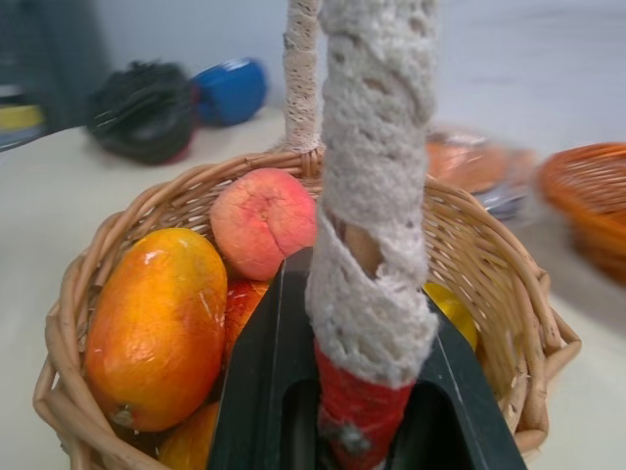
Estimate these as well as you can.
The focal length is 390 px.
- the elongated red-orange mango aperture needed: 57 millimetres.
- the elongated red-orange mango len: 89 millimetres.
